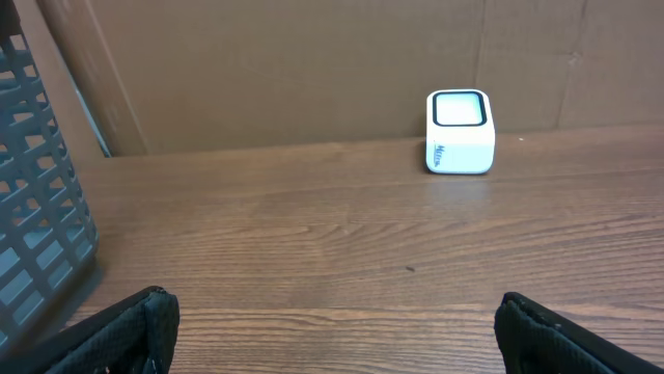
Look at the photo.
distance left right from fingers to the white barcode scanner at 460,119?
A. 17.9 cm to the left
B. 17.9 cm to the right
B.
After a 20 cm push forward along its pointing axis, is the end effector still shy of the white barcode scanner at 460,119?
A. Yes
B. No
A.
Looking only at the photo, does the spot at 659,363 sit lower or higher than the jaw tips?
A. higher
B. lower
B.
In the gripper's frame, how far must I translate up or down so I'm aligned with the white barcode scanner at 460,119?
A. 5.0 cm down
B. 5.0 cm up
A.
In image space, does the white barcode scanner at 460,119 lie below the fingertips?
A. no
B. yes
A.
